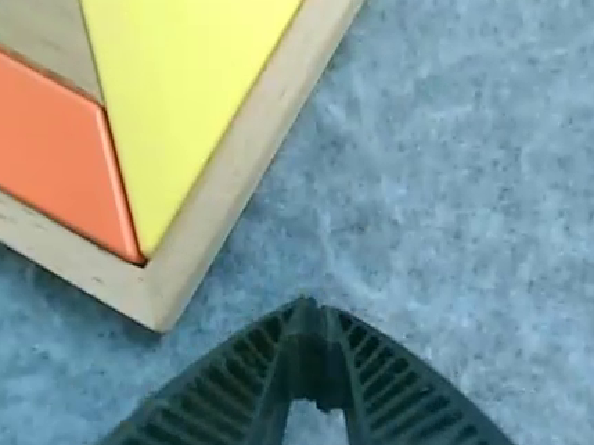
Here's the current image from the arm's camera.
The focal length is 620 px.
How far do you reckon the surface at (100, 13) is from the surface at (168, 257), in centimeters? about 5.5 centimeters
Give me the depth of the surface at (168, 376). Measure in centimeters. about 13.8 centimeters
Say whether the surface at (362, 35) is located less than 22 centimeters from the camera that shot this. yes
